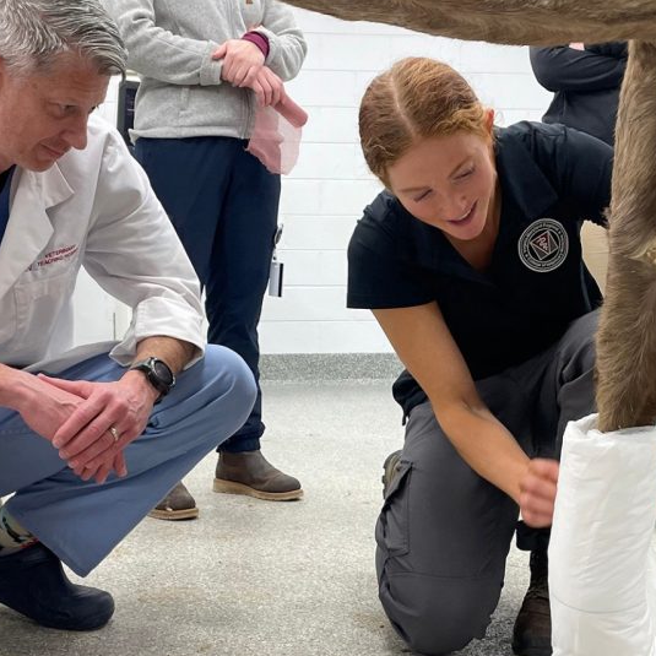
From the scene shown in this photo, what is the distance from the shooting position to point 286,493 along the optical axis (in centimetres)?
249

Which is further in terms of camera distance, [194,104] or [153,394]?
[194,104]

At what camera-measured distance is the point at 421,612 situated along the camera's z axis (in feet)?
5.05

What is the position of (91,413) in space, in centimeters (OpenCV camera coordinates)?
(-31, 11, 144)

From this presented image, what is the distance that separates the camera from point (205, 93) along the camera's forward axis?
234cm

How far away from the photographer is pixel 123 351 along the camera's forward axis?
165 cm

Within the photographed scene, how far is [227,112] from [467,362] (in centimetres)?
91

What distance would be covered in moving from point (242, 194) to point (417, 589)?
1126mm

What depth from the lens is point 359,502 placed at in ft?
8.25

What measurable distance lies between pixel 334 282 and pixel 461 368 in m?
3.09

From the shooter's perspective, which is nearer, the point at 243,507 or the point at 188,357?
the point at 188,357

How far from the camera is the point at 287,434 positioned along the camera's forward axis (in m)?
3.36

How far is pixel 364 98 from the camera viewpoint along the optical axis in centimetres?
153

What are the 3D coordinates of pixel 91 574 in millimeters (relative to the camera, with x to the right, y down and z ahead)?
(-418, 436, 1920)

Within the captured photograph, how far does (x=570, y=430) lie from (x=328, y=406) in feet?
9.03

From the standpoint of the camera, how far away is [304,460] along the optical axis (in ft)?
9.81

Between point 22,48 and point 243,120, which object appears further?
point 243,120

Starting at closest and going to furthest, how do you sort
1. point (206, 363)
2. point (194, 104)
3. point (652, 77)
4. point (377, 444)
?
point (652, 77), point (206, 363), point (194, 104), point (377, 444)

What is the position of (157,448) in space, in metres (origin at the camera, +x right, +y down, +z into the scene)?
(-0.26, 0.18, 1.65)

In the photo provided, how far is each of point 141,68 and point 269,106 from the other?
281 millimetres

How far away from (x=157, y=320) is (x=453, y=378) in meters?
0.45

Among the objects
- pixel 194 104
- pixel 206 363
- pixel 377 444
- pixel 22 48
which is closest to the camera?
pixel 22 48

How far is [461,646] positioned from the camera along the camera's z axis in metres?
1.57
